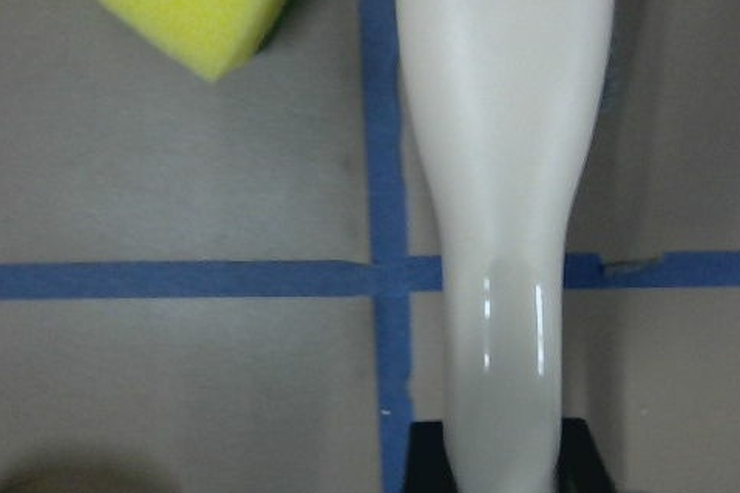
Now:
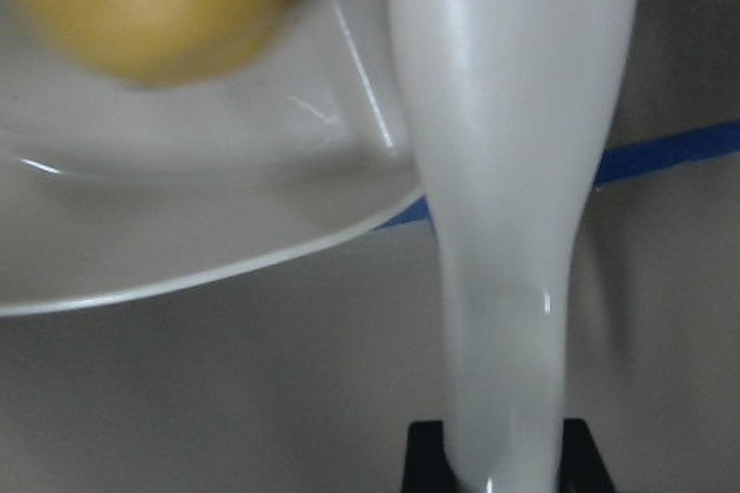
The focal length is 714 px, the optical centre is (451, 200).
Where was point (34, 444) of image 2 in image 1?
out of view
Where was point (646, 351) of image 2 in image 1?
out of view
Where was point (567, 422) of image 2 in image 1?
on the gripper
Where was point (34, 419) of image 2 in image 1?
out of view
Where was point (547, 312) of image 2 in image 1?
moved
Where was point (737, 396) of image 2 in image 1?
out of view
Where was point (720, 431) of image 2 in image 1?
out of view
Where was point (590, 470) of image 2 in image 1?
on the gripper
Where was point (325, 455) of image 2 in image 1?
out of view
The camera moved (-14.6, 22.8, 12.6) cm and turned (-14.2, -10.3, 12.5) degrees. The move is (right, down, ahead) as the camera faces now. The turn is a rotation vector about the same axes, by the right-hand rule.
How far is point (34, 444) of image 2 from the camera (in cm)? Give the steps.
Match in image 1: out of view, so can't triangulate
Depth by eye ≈ 28.2 cm
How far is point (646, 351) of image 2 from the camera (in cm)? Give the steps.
Match in image 1: out of view, so can't triangulate
Depth by eye ≈ 23.8 cm
